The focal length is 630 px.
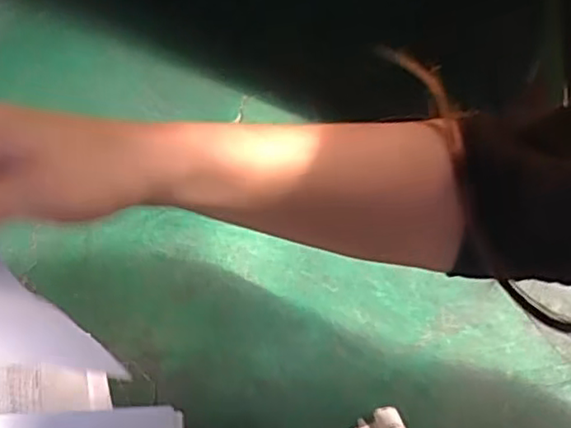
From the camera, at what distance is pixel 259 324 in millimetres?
658

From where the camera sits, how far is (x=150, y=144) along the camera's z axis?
0.269m

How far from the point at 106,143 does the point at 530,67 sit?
59.79 inches

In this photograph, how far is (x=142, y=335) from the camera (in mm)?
618

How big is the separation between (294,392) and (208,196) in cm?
36.3

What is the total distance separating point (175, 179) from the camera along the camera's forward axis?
0.276 metres

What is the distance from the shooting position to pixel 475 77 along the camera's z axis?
5.247ft

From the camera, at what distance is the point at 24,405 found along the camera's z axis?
1.810ft

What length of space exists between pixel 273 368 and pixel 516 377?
9.44 inches

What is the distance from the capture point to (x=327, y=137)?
1.015ft

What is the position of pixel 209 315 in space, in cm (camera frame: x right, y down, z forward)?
(-8.0, 10.7, 65.7)

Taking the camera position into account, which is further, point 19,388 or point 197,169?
point 19,388

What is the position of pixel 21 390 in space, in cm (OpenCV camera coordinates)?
(-24.4, 16.3, 55.6)

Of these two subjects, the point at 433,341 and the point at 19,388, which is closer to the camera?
the point at 19,388

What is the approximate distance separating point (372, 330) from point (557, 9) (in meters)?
1.087

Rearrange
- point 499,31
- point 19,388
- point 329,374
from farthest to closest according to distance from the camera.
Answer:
point 499,31 → point 329,374 → point 19,388

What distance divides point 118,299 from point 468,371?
0.360 metres

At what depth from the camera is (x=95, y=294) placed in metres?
0.629

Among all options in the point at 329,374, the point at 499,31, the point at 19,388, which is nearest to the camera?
the point at 19,388

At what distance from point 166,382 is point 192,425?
51 millimetres

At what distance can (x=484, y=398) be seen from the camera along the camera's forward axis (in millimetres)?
614

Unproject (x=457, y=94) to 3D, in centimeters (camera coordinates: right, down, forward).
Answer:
(41.5, -28.9, 161.8)

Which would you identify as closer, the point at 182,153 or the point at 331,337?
the point at 182,153
